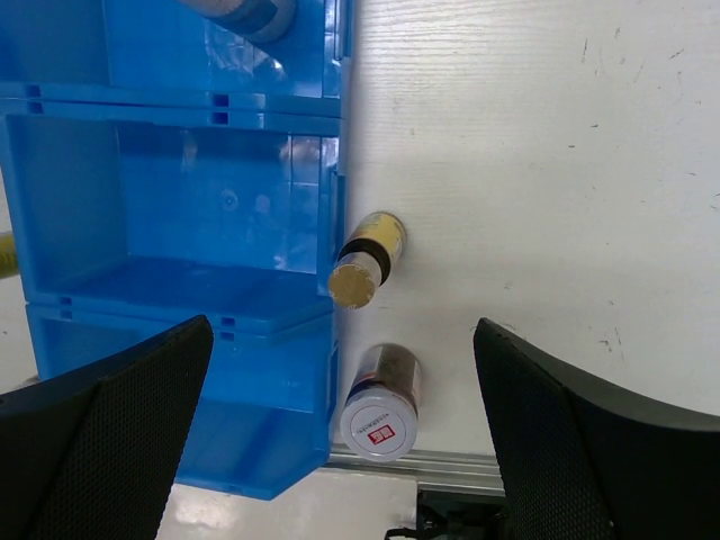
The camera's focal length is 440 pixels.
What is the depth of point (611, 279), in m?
0.375
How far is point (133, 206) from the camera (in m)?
0.426
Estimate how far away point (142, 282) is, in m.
0.375
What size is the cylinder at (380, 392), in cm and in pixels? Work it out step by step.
Actual size: about 10.5 cm
Opposite edges: (376, 461), (384, 345)
Size in the image = sqrt((384 - 376)^2 + (461 - 345)^2) = 116 px
